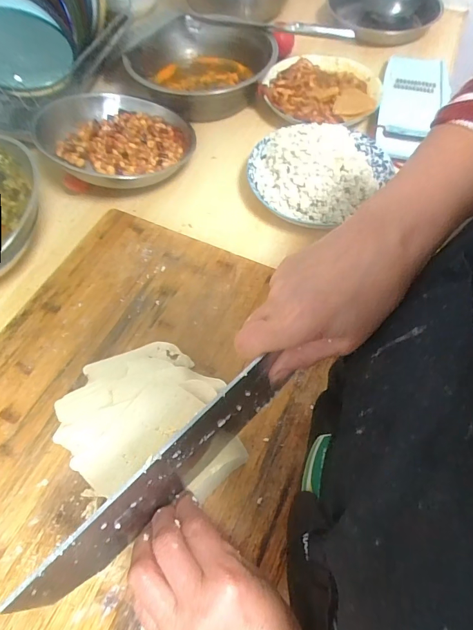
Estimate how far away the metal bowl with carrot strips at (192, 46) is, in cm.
67.7
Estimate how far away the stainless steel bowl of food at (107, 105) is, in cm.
57.8
